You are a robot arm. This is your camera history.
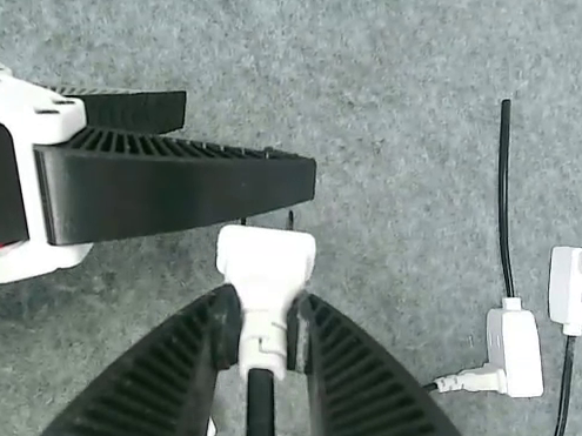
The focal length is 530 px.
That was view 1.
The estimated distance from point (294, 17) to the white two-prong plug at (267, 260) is 213 millimetres.
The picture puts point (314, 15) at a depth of 310 millimetres.
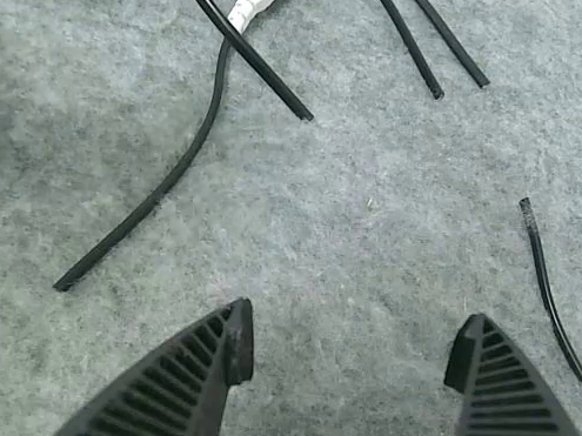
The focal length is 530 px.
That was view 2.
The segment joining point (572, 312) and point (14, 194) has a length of 200 millimetres.
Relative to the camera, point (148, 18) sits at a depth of 211 millimetres.
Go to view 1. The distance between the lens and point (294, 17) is 306 millimetres.
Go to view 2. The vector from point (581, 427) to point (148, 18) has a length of 218 millimetres.
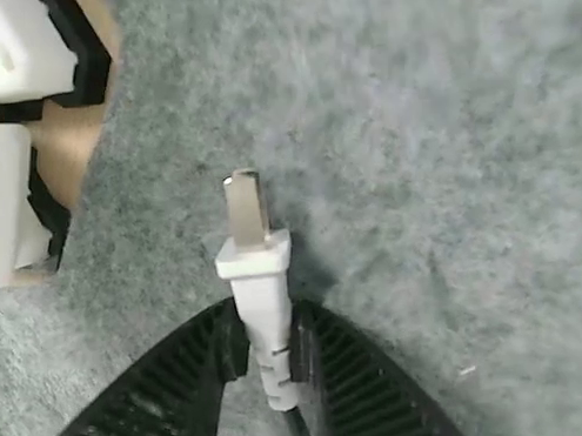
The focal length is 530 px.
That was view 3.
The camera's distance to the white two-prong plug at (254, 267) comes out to 115 millimetres.
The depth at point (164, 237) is 155 millimetres.
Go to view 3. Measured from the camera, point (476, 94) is 104 millimetres away.
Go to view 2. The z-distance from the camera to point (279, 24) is 225 millimetres.
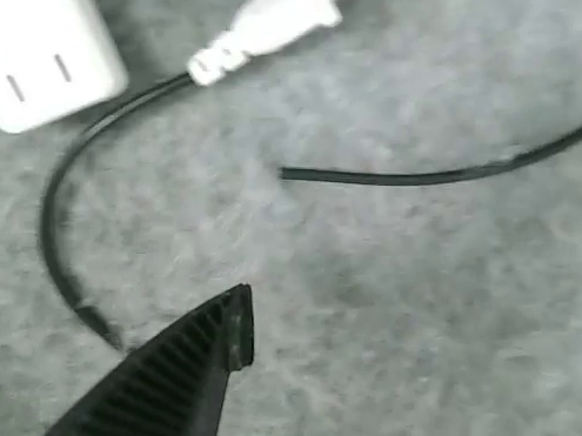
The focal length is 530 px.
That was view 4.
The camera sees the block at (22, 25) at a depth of 124 millimetres.
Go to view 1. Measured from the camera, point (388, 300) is 311 millimetres away.
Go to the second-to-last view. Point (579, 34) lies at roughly 93 millimetres from the camera.
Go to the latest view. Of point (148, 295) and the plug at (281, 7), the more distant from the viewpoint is point (148, 295).
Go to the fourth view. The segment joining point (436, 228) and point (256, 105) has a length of 72 millimetres.
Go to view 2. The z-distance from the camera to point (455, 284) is 192 millimetres.
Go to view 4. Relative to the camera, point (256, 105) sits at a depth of 154 millimetres.
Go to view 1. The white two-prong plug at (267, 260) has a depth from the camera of 136 millimetres.
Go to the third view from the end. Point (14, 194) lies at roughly 170 millimetres from the camera.
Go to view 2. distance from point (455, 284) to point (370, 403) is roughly 54 millimetres
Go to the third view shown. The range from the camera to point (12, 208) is 158 millimetres.
